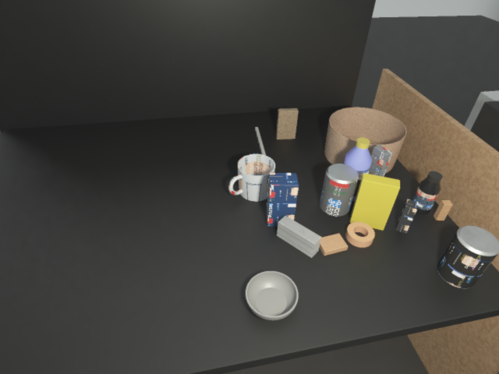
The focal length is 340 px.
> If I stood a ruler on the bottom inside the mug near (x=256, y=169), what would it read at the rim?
~7.4 centimetres
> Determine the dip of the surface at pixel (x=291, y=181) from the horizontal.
~1 degree
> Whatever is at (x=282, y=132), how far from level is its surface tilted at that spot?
~90 degrees
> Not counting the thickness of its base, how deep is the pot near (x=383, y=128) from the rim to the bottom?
~10.0 centimetres
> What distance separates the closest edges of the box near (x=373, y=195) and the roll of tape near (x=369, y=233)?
~0.9 centimetres
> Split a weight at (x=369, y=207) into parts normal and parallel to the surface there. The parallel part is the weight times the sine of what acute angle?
~90 degrees
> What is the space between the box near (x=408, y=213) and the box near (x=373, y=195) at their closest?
~2.8 centimetres
